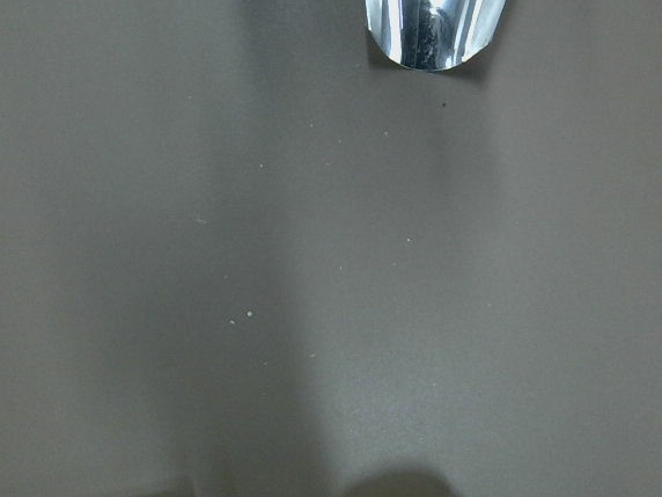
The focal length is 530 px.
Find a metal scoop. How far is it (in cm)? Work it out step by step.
Position in the image: (433, 2)
Edges: (367, 11), (501, 11)
Size in pixels = 501 - 367 = 134 px
Real size: about 7.2 cm
Distance = focal length * real size / size in pixels = 530 * 7.2 / 134 = 28.5 cm
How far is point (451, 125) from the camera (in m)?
0.313
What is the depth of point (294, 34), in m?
0.309
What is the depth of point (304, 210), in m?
0.312
